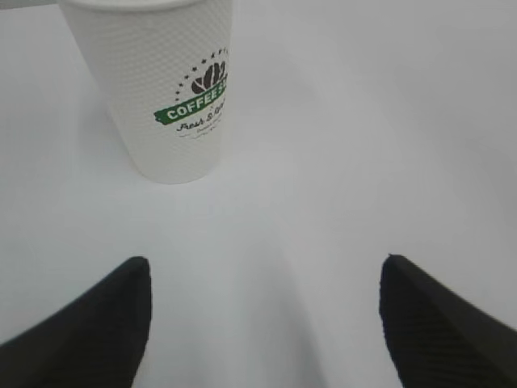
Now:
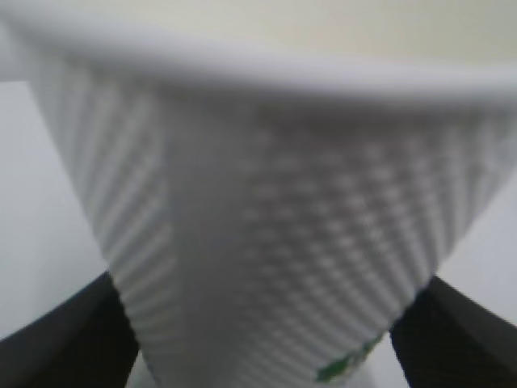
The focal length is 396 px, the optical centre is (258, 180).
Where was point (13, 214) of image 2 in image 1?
[76, 76]
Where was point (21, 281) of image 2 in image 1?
[82, 101]
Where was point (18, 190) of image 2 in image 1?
[78, 65]
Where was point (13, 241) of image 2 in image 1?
[77, 86]
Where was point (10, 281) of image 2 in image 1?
[77, 101]
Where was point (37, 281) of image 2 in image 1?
[89, 102]
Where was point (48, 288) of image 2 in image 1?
[94, 104]
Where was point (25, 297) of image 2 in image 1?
[84, 107]
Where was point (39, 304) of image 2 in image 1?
[90, 109]
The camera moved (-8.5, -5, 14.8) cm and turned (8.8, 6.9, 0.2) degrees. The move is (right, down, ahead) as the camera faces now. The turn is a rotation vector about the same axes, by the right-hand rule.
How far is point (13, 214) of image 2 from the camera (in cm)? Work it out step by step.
Match in image 1: (76, 76)
Lens distortion: small
Without the rotation = (76, 76) rotated by (-8.8, -6.9, -0.2) degrees = (21, 135)
Shift in y = 135 - 214 = -79 px
Pixels from centre = 135 - 180 = -45 px
Depth = (focal length × move down - pixels from centre × move ahead) / shift = (396 × (-5) - (-45) × 14.8) / (-79) = (-1980 - (-666)) / (-79) = -1314 / (-79) = 16.6 cm
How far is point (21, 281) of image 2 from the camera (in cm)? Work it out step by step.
Match in image 1: (82, 101)
Lens distortion: small
Without the rotation = (82, 101) rotated by (-8.8, -6.9, -0.2) degrees = (25, 161)
Shift in y = 161 - 281 = -120 px
Pixels from centre = 161 - 180 = -19 px
Depth = (focal length × move down - pixels from centre × move ahead) / shift = (396 × (-5) - (-19) × 14.8) / (-120) = (-1980 - (-281.2)) / (-120) = -1698.8 / (-120) = 14.2 cm
